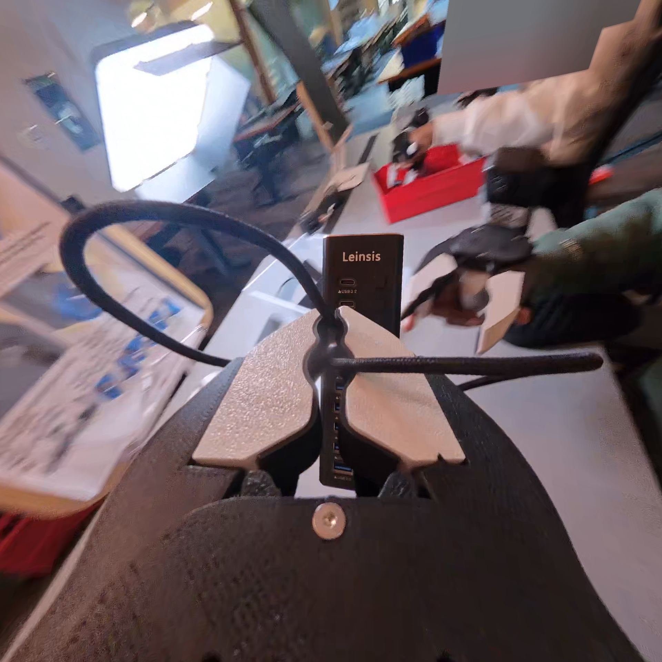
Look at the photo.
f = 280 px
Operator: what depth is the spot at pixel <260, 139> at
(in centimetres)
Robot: 358.4 cm from the camera.
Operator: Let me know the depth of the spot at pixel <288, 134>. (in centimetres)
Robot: 363.3 cm from the camera.
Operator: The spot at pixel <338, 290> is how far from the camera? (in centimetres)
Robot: Depth: 17.2 cm.
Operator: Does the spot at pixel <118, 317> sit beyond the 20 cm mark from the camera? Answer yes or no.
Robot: No.
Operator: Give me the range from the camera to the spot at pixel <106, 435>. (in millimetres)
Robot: I'd say 330 mm.
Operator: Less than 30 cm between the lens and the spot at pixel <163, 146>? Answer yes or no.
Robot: No.
